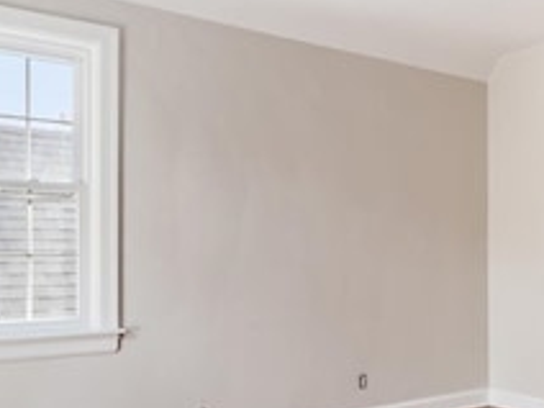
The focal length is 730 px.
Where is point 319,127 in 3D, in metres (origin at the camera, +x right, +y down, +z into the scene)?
(0.32, -0.47, 4.68)

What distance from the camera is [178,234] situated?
4265 mm

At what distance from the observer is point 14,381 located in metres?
3.87

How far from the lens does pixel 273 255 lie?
14.7 feet

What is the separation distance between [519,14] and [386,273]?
6.01 feet

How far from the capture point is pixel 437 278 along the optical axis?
196 inches

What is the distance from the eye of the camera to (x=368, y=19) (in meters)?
4.41

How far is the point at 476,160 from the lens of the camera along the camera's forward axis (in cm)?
520

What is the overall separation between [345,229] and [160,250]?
1.13 metres

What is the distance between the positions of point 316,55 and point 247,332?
1.73m

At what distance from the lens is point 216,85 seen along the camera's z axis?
4421 mm

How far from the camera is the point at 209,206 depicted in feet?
14.3

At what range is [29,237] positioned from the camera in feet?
13.3

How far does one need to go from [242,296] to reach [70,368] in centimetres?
94

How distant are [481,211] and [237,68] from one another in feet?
6.49

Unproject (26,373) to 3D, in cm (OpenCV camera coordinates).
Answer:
(-110, 83, 390)

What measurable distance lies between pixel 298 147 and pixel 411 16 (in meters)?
1.02

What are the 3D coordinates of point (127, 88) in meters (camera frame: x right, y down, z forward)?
(-0.67, -0.57, 4.21)
